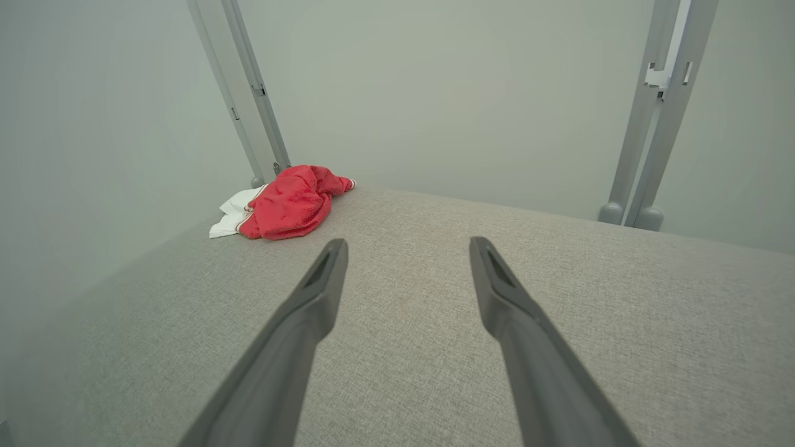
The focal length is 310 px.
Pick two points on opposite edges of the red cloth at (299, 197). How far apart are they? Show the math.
Physical size ≈ 14.0 cm
Endpoints: (259, 237), (329, 170)
Apparent size = √((329 − 259)² + (237 − 170)²) = 97 px
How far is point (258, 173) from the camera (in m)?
1.004
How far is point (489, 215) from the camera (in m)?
0.404
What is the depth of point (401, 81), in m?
0.719
